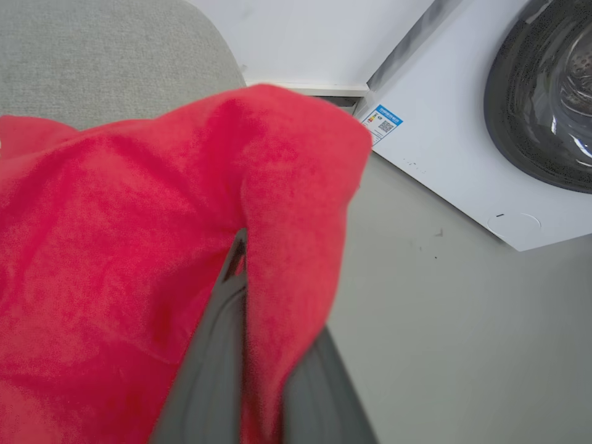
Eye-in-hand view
Say the depth of point (8, 91). Report lengths in cm. No need to be exact. Reply in plain English.
The depth of point (8, 91) is 15 cm.
Say the depth of point (171, 70). Report lengths in cm. No need to be exact. Reply in plain English.
The depth of point (171, 70) is 23 cm.
Say the depth of the garment at (48, 266). Report lengths in cm. No need to be exact. Reply in plain English.
The depth of the garment at (48, 266) is 11 cm.
Say the depth of point (39, 265). Report lengths in cm. No need to be exact. Reply in plain English.
The depth of point (39, 265) is 11 cm.
Say the depth of point (180, 63). Report lengths in cm. No need to be exact. Reply in plain English.
The depth of point (180, 63) is 24 cm.
